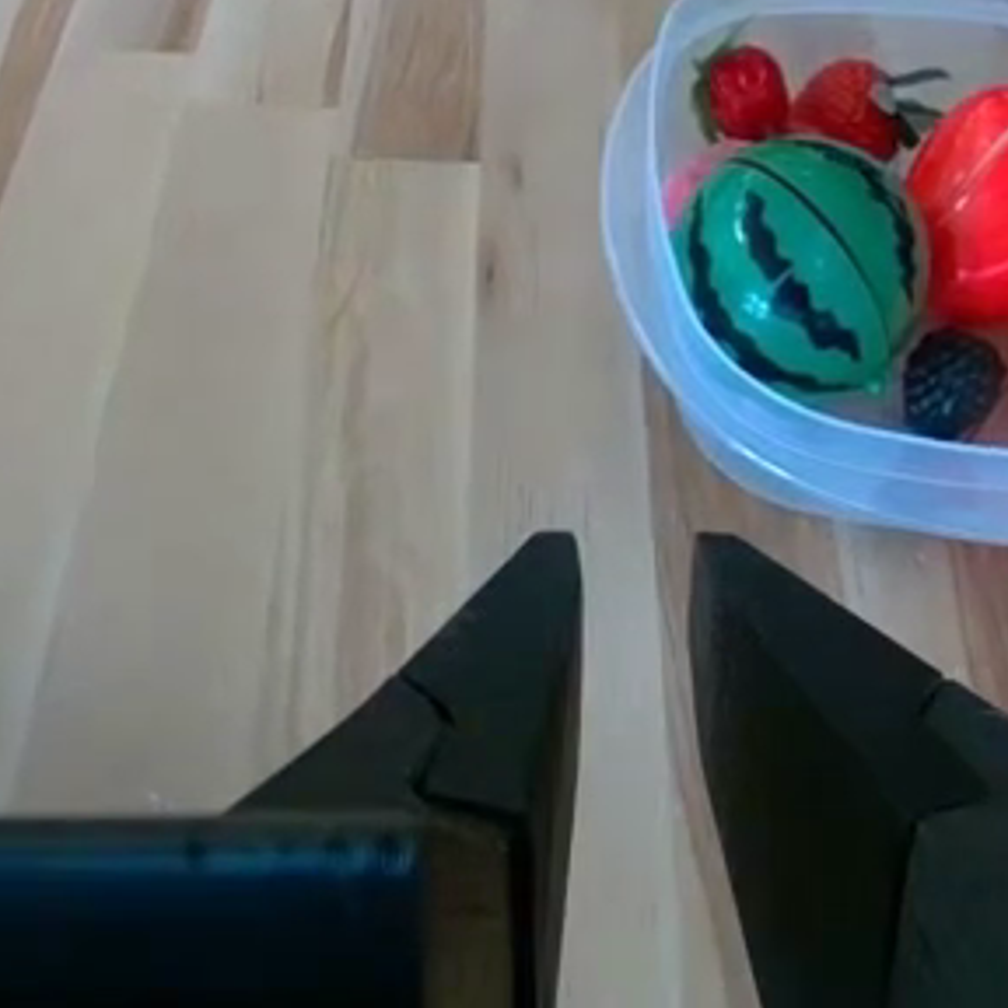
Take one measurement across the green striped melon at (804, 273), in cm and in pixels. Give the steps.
Physical size ~ 4.8 cm
Endpoints: (684, 273), (915, 273)
Size in the image = 915 - 684 = 231 px
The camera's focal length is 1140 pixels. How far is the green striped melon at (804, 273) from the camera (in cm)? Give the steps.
Depth = focal length * physical size / size in the image = 1140 * 4.8 / 231 = 23.7 cm
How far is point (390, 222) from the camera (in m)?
0.319
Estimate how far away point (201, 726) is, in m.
0.238
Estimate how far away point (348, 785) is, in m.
0.061
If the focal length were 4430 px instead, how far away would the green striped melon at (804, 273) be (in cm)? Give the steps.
Depth = focal length * physical size / size in the image = 4430 * 4.8 / 231 = 92.1 cm
